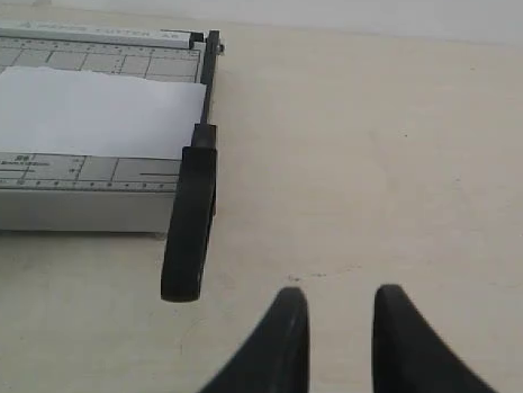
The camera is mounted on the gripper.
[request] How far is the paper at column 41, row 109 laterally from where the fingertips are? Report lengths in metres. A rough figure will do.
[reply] Left: 0.21 metres.
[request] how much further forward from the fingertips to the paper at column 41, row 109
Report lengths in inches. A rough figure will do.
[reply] 11 inches.
